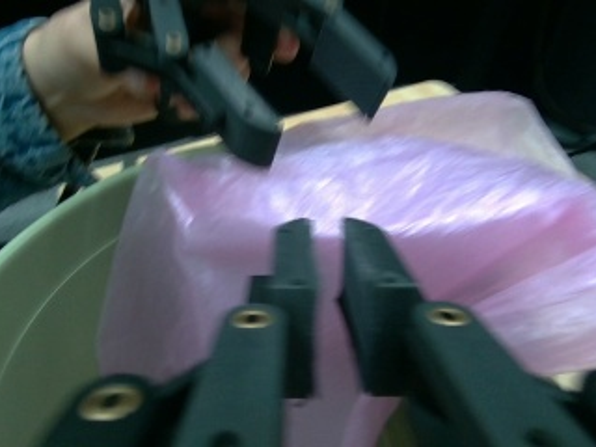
Let me know the depth of point column 274, row 317. Measure in meters. A rough figure will do. Format: JSON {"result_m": 0.07}
What is the distance between the camera and point column 0, row 390? Measure in meters. A rough figure will do. Format: JSON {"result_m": 0.17}
Where along the depth axis is point column 62, row 315, counting from the camera? Measure in meters. A rough figure will do. Format: JSON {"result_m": 0.20}
i need the depth for point column 15, row 406
Measure in meters. A rough figure will do. Format: JSON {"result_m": 0.17}
what depth is point column 587, row 94 at
Measure in meters. A rough figure will do. Format: JSON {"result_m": 1.46}
Next, the distance between point column 587, row 94 and point column 397, row 310. Measure in meters. A rough figure will do. Format: JSON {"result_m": 1.79}
the depth at point column 397, row 310? Measure in meters. A rough figure will do. Format: JSON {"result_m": 0.07}
what is distance between point column 84, row 213 and point column 274, row 317
Measure in meters. A rough figure will do. Format: JSON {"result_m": 0.17}
